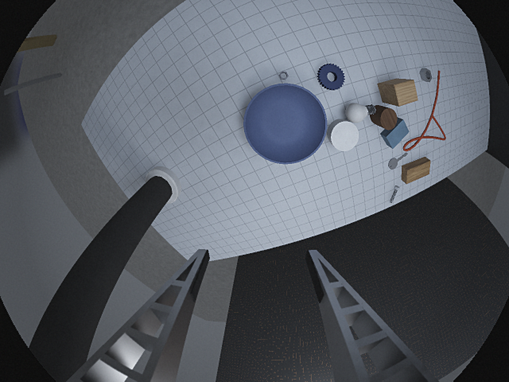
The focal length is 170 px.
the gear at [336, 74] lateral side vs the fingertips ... Right.
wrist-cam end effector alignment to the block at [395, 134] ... Right by 250 mm, up by 84 mm.
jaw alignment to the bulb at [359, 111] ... Right by 155 mm, up by 107 mm.
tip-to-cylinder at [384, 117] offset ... Right by 204 mm, up by 106 mm, forward by 163 mm.
